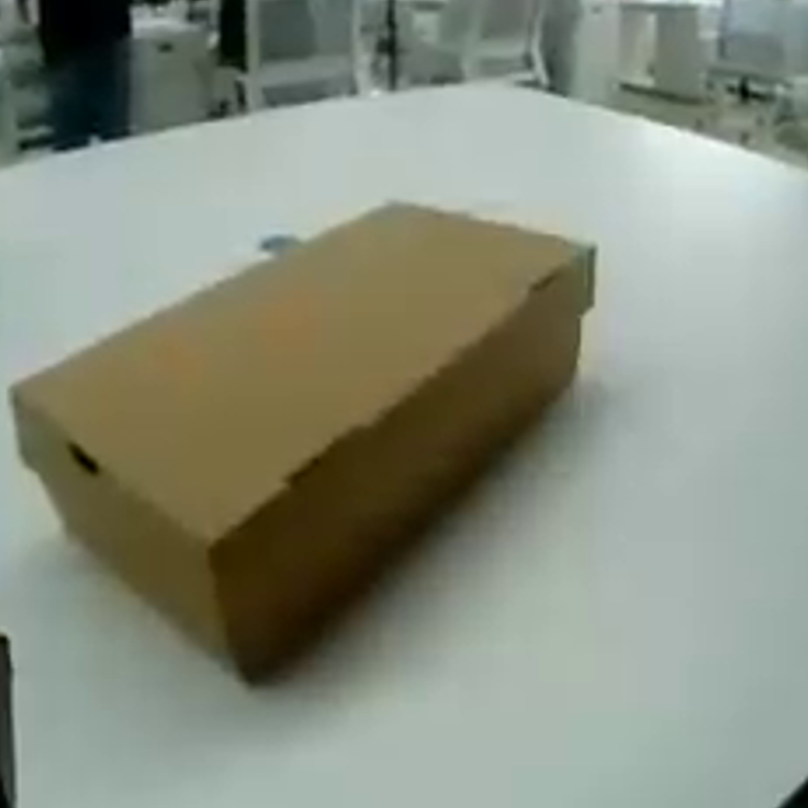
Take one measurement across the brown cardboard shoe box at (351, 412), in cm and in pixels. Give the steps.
True size ≈ 16.5 cm
Opposite edges: (222, 283), (442, 503)
Size in the image = √((442 - 222)² + (503 - 283)²) = 311 px
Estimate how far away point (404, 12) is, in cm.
390.9
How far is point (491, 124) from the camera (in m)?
1.104
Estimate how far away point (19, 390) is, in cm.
30.5
